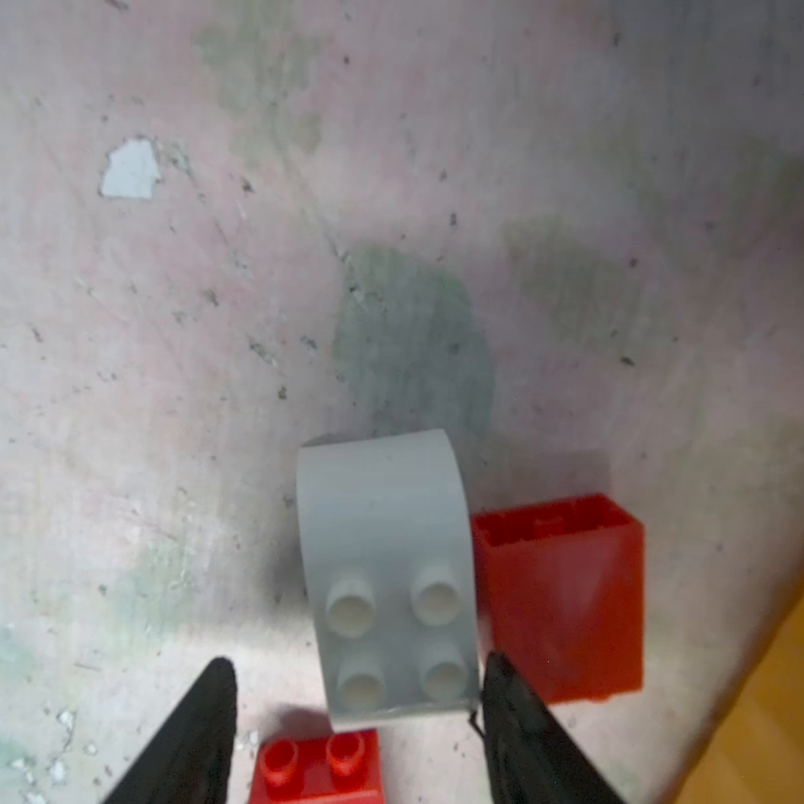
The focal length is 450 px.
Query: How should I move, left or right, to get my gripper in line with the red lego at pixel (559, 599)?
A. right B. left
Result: A.
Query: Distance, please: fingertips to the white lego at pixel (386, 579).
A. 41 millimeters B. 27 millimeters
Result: B.
